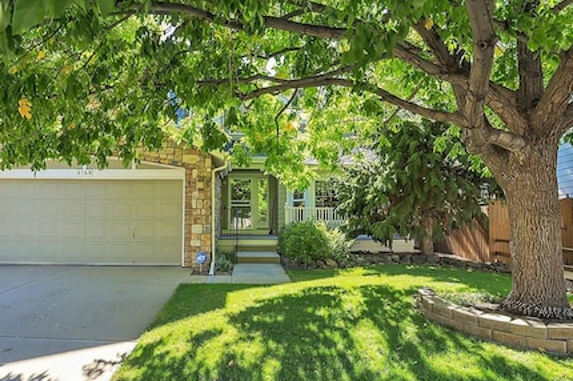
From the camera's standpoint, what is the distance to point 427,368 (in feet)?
12.0

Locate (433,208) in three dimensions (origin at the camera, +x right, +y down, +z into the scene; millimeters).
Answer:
(3822, 488, 10949)

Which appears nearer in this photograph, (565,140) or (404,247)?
(565,140)

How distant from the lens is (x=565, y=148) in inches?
445

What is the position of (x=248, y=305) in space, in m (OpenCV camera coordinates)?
(-0.61, 1.79, 6.05)

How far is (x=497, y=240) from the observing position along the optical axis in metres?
11.2

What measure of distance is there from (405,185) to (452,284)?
3.87 m

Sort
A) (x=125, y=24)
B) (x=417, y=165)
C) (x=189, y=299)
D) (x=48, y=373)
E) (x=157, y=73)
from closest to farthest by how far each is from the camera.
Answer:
(x=48, y=373) → (x=157, y=73) → (x=125, y=24) → (x=189, y=299) → (x=417, y=165)

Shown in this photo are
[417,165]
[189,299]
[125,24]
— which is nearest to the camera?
[125,24]

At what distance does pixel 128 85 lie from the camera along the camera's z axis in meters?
4.42

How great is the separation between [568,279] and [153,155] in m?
9.84

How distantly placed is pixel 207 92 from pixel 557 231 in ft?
13.7

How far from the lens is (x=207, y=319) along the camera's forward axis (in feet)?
17.4

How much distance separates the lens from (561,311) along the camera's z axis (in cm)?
453

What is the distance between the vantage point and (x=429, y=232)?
11261 mm

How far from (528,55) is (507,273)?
6.32m

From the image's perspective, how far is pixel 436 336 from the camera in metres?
4.41

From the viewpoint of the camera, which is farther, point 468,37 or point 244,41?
point 244,41

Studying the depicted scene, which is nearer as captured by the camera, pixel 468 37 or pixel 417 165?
pixel 468 37

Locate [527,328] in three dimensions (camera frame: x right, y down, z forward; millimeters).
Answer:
(2345, 1368, 4163)

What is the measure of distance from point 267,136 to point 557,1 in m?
4.28

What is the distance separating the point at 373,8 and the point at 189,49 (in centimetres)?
213

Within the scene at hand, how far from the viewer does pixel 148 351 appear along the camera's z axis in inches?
164
